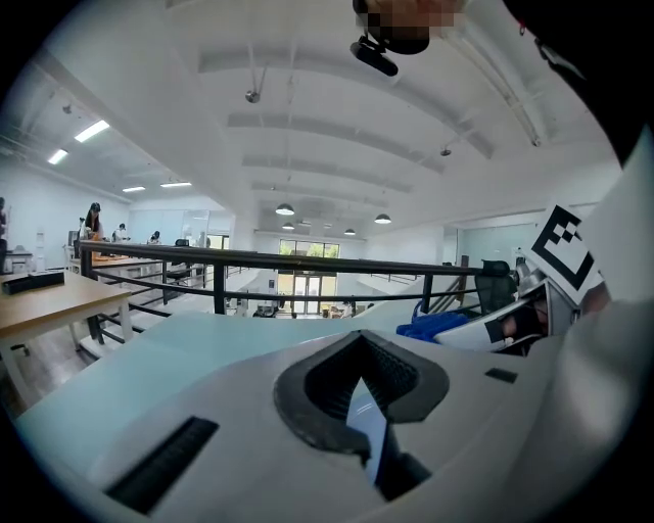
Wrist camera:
**The point at (410, 161) is how far from the camera?
A) 173 centimetres
B) 348 centimetres**
B)

**the point at (295, 231) or the cloth seen at (432, 328) nearer to camera
A) the cloth seen at (432, 328)
B) the point at (295, 231)**
A)

**What is the distance between the point at (287, 119) and the cloth seen at (432, 328), measured point to point?
A) 861 centimetres
B) 85 centimetres
C) 184 centimetres
D) 397 centimetres**
D)

**Tell me the distance from the camera to the point at (196, 211).
A) 857 centimetres
B) 3596 centimetres
C) 419 centimetres
D) 1756 centimetres**
C)

**How far does the point at (287, 119) lie from the point of view of this shot?
A) 125 centimetres
B) 255 centimetres
C) 61 centimetres
D) 518 centimetres**
B)

